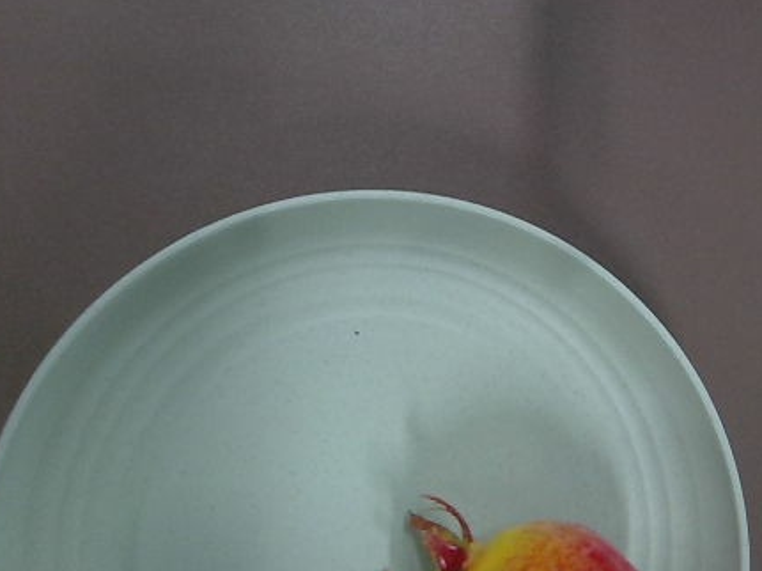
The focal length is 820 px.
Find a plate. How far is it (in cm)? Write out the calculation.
Position in the image: (215, 453)
Edges: (11, 417), (716, 417)
Size in the image = 716 - 11 = 705 px
Actual size ≈ 20.8 cm
Distance from the camera = focal length × actual size / size in the image = 820 × 20.8 / 705 = 24.2 cm
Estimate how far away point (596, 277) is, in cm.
25.4
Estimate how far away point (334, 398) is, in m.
0.262
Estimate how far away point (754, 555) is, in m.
0.284
